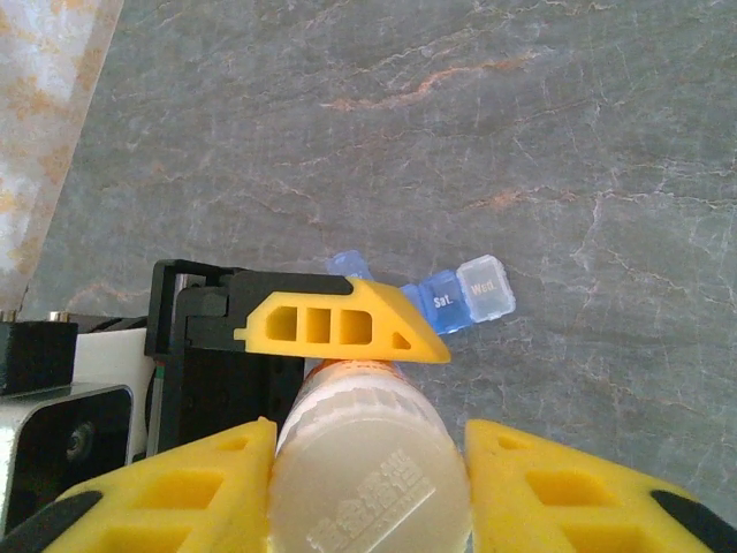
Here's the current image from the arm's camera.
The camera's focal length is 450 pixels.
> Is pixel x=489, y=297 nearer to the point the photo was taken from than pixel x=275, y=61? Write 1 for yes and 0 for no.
1
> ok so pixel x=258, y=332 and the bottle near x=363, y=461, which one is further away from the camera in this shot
Pixel x=258, y=332.
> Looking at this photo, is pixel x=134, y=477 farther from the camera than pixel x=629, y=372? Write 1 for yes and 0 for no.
0
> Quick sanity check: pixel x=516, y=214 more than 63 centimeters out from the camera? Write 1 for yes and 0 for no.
0
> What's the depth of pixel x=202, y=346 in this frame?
14.3 centimeters.
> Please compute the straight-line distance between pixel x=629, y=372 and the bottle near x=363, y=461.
24.4 centimeters.
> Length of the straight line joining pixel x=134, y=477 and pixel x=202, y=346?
7.9 centimeters.
